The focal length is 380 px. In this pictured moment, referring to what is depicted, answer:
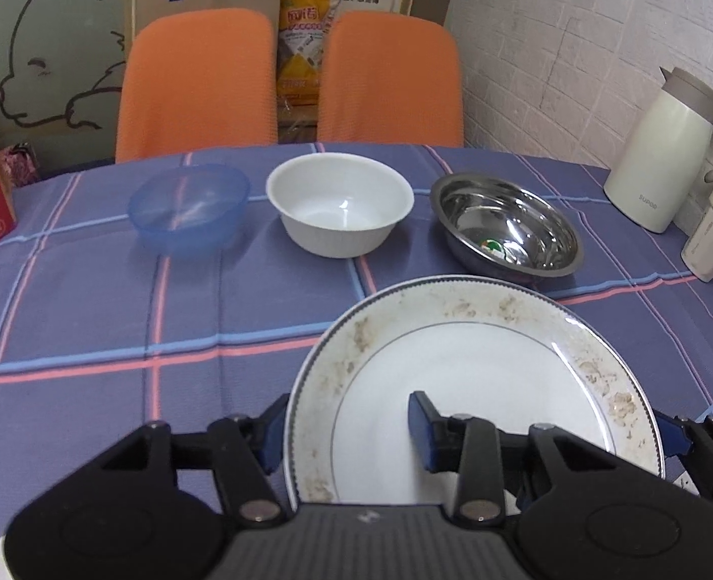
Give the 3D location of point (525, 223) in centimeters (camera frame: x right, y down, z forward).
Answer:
(15.9, -6.5, 32.7)

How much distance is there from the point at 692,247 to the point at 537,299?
0.450 meters

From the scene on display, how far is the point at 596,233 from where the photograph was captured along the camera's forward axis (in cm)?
39.8

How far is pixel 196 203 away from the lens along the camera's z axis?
1.064 ft

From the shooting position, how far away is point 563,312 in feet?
0.606

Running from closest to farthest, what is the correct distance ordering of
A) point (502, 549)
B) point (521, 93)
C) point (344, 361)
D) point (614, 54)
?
point (502, 549), point (344, 361), point (614, 54), point (521, 93)

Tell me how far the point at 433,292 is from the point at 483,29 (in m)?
1.124

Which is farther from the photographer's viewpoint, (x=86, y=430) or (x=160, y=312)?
(x=160, y=312)

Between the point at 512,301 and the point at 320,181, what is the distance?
20.4 centimetres

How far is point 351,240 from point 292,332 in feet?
0.249

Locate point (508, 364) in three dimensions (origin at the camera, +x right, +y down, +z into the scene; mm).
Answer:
(78, 38, 179)

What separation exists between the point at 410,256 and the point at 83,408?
0.271 m

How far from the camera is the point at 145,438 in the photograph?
8.4 centimetres

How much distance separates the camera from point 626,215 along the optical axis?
0.453 meters

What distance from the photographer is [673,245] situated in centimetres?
43.1

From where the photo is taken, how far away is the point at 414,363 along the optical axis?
174 millimetres

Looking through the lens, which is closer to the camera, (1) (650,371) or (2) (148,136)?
(1) (650,371)

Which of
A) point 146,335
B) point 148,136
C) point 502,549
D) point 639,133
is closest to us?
point 502,549

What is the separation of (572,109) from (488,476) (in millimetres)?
872

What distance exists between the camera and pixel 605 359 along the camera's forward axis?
0.547 ft

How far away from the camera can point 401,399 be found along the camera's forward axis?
16.4 cm

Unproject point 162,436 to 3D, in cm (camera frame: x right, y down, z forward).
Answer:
(-5.2, 3.8, 8.5)
